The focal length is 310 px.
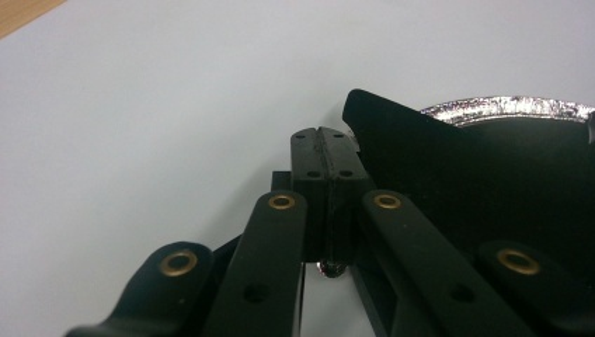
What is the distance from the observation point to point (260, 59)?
0.157m

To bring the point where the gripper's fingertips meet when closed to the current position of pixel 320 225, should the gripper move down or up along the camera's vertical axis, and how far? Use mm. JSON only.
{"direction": "down", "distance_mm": 20}

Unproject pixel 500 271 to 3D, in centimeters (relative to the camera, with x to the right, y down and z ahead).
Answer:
(3.9, 2.0, 5.8)

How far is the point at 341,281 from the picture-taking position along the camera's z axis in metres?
0.109

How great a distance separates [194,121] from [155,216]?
0.153ft

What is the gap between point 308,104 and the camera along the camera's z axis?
0.144 m

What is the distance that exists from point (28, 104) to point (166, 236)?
10.4 centimetres

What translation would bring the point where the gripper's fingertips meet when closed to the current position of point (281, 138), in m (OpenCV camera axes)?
(-0.012, -0.009, 0.029)

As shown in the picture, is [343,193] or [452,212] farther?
[452,212]

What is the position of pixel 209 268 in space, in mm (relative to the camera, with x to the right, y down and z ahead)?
(-18, 20, 61)

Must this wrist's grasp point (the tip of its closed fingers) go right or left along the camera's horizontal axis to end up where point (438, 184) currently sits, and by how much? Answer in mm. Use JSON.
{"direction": "right", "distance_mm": 48}

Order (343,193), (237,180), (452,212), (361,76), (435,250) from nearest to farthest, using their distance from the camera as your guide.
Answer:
(435,250)
(343,193)
(452,212)
(237,180)
(361,76)

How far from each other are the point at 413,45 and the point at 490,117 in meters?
0.056

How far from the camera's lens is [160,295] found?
0.053m

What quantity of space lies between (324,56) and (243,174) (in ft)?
0.247

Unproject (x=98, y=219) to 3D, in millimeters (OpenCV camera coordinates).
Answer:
(-81, 21, 123)

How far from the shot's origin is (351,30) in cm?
16.4

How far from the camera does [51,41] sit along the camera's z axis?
0.168 meters

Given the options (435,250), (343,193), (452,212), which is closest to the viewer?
(435,250)

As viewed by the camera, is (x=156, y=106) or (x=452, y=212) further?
(x=156, y=106)

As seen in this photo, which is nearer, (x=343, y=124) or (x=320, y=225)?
(x=320, y=225)

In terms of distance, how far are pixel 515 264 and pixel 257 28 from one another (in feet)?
0.516

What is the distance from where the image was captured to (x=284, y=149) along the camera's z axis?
5.26 inches

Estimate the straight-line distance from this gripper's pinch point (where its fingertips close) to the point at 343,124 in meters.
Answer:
0.031

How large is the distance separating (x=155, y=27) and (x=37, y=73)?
64mm

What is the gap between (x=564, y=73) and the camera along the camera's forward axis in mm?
150

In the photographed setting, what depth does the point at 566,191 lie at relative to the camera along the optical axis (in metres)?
0.111
